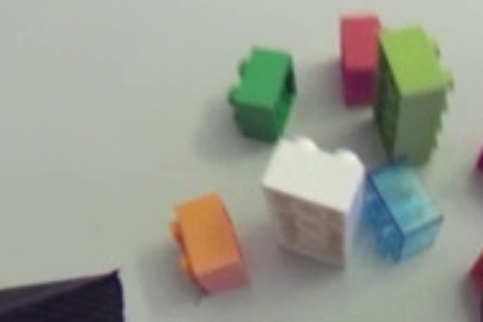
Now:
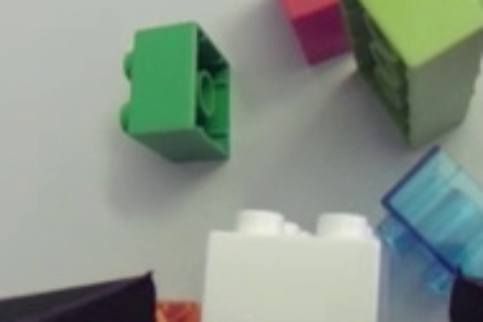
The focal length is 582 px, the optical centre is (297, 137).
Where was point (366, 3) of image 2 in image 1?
[390, 63]
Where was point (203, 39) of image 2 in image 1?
[290, 68]
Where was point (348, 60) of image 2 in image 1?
[369, 109]
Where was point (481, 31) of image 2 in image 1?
[442, 92]
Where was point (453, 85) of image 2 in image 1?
[423, 124]
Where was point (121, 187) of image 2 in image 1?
[203, 142]
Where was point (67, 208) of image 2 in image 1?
[162, 144]
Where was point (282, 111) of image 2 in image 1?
[320, 127]
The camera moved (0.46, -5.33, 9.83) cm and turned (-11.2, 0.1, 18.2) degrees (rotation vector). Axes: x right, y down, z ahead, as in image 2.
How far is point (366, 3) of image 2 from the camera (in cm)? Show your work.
Match in image 1: (390, 63)
Lens distortion: small
Corrected for the turn = (390, 63) rotated by (11.2, -0.1, -18.2) degrees = (346, -82)
Parallax in y = -82 - 3 = -85 px
Pixels from centre = -82 - 137 = -219 px
Depth = (focal length * move down - pixels from centre * move ahead) / parallax = (582 * (-5.33) - (-219) * 9.83) / (-85) = (-3102.06 - (-2152.77)) / (-85) = -949.29 / (-85) = 11.2 cm
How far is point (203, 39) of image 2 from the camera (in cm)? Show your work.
Match in image 1: (290, 68)
Lens distortion: small
Corrected for the turn = (290, 68) rotated by (11.2, -0.1, -18.2) degrees = (248, -44)
Parallax in y = -44 - 39 = -83 px
Pixels from centre = -44 - 137 = -181 px
Depth = (focal length * move down - pixels from centre * move ahead) / parallax = (582 * (-5.33) - (-181) * 9.83) / (-83) = (-3102.06 - (-1779.23)) / (-83) = -1322.83 / (-83) = 15.9 cm
